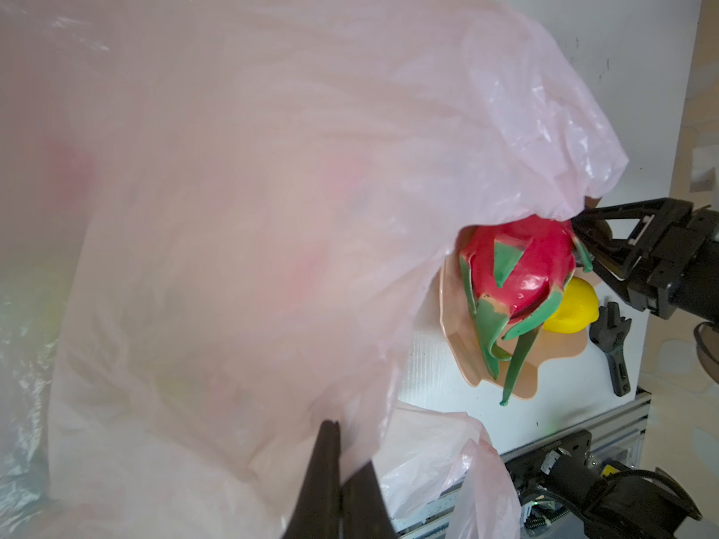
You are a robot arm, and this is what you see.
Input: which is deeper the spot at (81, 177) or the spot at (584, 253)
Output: spot at (584, 253)
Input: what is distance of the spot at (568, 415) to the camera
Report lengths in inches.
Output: 20.1
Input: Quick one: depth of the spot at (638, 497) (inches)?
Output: 15.7
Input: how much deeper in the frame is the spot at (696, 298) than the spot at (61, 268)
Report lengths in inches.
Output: 2.8
